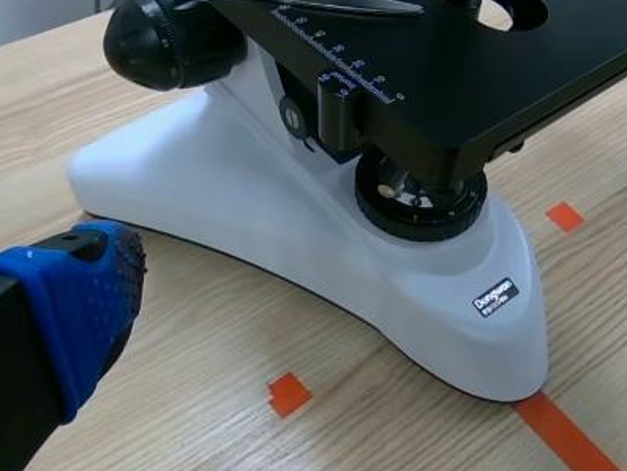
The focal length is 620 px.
point [190, 54] vs point [229, 160] farther: point [229, 160]
depth of point [485, 226]: 30.4 centimetres
nearer item, point [528, 78] vs point [165, 59]: point [528, 78]
depth to point [67, 444]: 30.7 centimetres
dist point [485, 226] to point [528, 78]: 11.5 centimetres
d(point [67, 444], point [229, 160]): 17.2 centimetres
